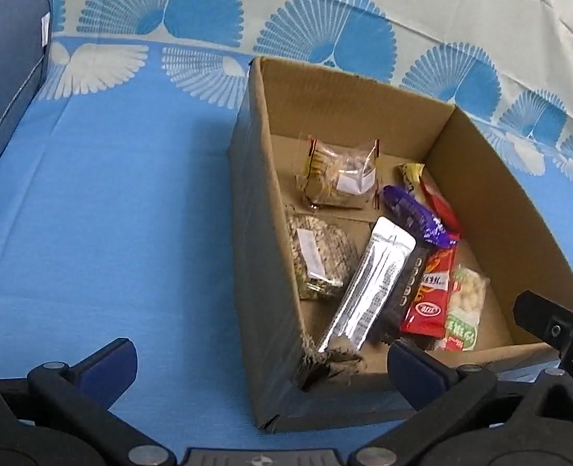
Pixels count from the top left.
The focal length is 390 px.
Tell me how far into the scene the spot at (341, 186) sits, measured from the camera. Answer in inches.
14.4 inches from the camera.

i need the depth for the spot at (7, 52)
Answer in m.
It's roughly 0.344 metres from the lens.

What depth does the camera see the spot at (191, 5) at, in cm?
53.5 centimetres or so.

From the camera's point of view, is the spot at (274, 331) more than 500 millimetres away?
No.

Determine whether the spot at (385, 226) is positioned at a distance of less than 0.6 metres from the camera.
Yes.

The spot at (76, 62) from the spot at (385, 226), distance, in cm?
Roughly 54.0 centimetres in a straight line.

